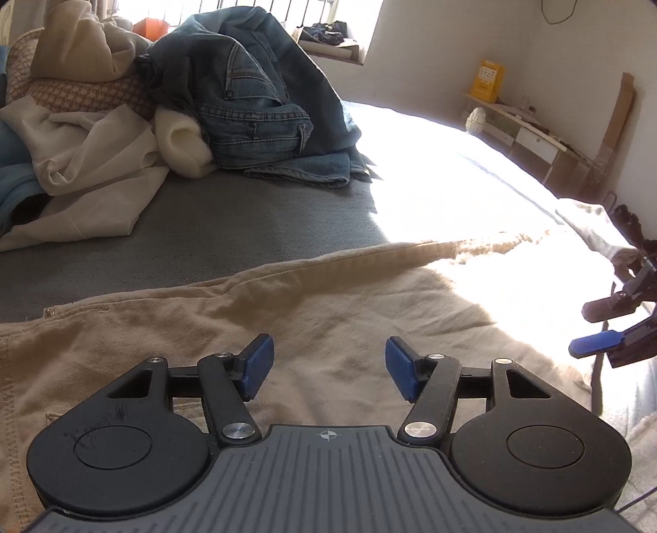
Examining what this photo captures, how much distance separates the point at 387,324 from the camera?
0.225 metres

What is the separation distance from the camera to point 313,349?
0.194 metres

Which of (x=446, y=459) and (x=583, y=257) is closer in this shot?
(x=446, y=459)

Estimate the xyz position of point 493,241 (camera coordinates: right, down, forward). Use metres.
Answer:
(0.206, -0.036, 0.348)

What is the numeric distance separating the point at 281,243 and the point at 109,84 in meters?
0.335

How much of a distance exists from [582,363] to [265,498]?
36.1 centimetres

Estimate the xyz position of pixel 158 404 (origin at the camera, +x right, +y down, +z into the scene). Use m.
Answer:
(-0.044, 0.035, 0.066)

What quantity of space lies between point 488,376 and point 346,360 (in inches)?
4.46

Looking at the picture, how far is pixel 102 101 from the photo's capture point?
0.275 m

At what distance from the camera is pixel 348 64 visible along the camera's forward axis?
1.403 meters

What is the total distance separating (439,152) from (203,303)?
677mm

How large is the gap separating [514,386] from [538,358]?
202mm

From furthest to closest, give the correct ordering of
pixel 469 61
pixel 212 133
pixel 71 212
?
pixel 469 61 → pixel 212 133 → pixel 71 212

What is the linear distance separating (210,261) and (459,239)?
0.832 ft

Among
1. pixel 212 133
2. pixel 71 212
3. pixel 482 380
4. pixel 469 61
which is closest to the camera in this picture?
pixel 482 380

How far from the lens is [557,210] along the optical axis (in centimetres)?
62.4

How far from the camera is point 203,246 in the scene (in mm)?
250

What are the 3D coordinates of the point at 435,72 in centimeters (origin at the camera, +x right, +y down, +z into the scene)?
(63.1, -118.0, 148.4)

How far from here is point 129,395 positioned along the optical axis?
2.87 inches

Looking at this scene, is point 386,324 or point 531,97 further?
point 531,97

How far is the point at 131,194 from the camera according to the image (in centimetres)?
25.5

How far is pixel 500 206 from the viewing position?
507 millimetres

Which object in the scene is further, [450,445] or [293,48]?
[293,48]
